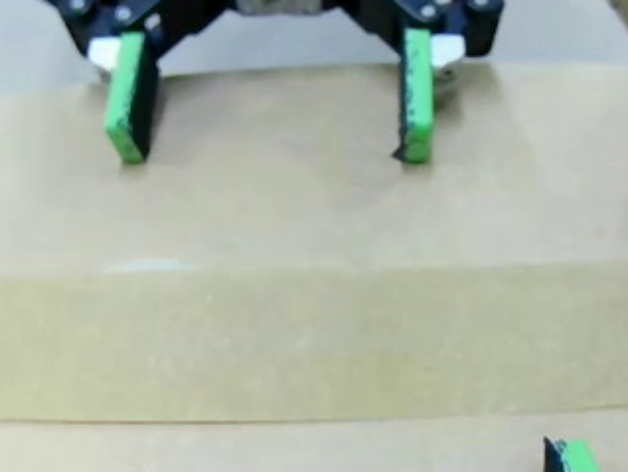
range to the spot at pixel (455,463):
151 millimeters
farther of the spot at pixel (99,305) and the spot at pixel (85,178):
the spot at pixel (85,178)
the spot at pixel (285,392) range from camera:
166 millimeters
